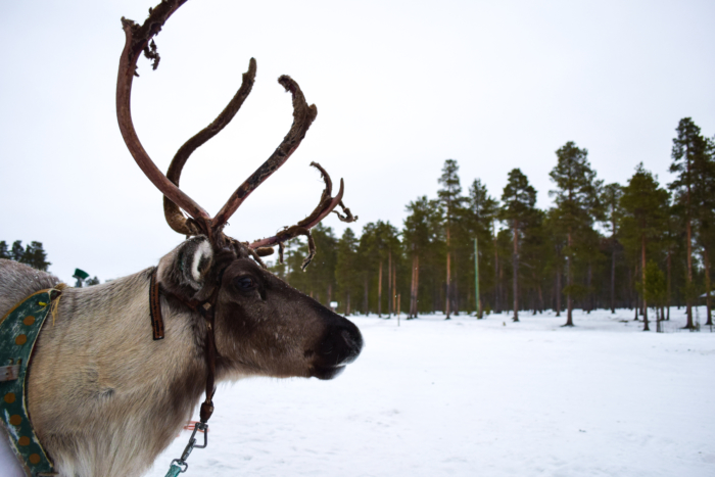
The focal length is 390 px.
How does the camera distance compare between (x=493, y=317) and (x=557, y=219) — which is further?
(x=493, y=317)

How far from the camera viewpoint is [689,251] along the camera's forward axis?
25031 millimetres

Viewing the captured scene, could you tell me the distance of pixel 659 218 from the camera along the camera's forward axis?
28172 mm

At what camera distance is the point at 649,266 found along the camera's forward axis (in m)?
25.1

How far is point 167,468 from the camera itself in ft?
14.8

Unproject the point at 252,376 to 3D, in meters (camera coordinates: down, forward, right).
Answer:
(0.88, 2.47, -0.67)

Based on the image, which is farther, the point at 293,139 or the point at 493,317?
the point at 493,317

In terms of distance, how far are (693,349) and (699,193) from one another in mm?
16372

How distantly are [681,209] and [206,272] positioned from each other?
3278 centimetres

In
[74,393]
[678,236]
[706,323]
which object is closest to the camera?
[74,393]

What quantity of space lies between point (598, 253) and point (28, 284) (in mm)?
41856

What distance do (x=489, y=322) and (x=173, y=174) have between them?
30.8 m

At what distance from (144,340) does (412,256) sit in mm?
38527

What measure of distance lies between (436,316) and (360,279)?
11482 millimetres

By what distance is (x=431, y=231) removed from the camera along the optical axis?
156ft

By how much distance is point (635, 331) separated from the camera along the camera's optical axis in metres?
24.3

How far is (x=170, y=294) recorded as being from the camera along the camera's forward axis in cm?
215

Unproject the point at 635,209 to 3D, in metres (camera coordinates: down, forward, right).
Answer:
(-2.09, 28.36, 20.35)

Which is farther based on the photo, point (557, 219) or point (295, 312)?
point (557, 219)

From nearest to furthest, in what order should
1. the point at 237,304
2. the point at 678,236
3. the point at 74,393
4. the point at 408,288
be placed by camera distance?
the point at 74,393, the point at 237,304, the point at 678,236, the point at 408,288

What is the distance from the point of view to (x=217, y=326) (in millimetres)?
2242

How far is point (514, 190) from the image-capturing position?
34.4m

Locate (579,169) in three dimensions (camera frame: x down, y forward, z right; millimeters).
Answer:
(-5553, 31016, 17761)
